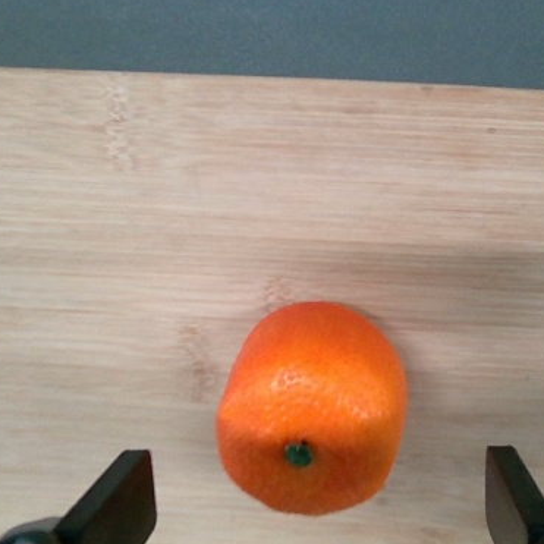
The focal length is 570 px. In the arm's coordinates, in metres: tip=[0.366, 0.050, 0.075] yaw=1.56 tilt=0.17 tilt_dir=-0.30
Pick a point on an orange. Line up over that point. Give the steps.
Orange: pixel (313, 406)
Where the gripper would land: (326, 457)
Offset right in the picture ≈ -0.003 m
Offset up in the picture ≈ 0.017 m
Picture right, in the arm's axes = (cos(yaw), sin(yaw)) = (cos(1.56), sin(1.56)) = (0.011, 1.000)
Picture up, in the arm's axes = (-sin(yaw), cos(yaw)) = (-1.000, 0.011)
Move = offset right × picture right + offset up × picture up = -0.003 × (0.011, 1.000) + 0.017 × (-1.000, 0.011) = (-0.017, -0.003) m
Target = tip + move = (0.366, 0.050) + (-0.017, -0.003) = (0.349, 0.047) m
Length of the move = √((-0.017)² + (-0.003)²) = 0.017 m
Lined up before the move (within 0.02 m)? 0.017 < 0.02, so yes
